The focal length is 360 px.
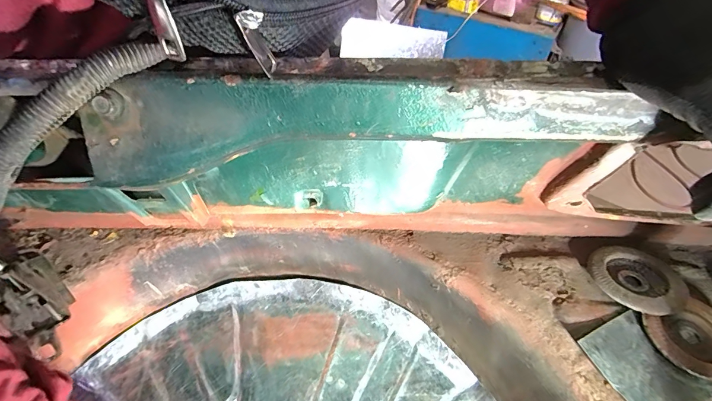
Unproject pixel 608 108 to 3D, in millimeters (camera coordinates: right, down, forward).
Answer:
(139, -51, 200)

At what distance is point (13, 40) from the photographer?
195 millimetres

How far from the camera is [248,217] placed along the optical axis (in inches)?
16.50

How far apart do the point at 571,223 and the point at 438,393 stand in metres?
0.25

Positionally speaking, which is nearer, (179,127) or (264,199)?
(179,127)

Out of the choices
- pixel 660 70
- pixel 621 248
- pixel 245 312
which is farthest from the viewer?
pixel 245 312

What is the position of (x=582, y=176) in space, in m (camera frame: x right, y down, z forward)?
(0.202, -0.021, 0.322)

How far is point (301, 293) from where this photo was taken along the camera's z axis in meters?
0.49

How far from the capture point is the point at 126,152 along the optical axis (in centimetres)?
19.9

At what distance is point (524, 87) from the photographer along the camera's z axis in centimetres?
19.2

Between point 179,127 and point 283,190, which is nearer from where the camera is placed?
point 179,127

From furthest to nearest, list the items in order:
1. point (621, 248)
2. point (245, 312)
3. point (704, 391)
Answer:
point (245, 312), point (621, 248), point (704, 391)

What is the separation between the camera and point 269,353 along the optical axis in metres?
0.45

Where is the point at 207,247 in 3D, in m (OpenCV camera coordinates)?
(-0.179, 0.057, 0.436)

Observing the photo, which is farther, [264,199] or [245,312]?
[245,312]

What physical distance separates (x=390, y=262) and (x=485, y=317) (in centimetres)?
12.0

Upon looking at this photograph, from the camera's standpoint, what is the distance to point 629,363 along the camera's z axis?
327 mm

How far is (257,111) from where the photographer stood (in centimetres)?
19.9

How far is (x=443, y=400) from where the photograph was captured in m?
0.42

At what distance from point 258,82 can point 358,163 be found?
14.0 cm

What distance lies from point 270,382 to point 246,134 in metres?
0.33

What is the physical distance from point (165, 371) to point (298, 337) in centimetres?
16.0

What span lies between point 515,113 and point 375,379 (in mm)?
354
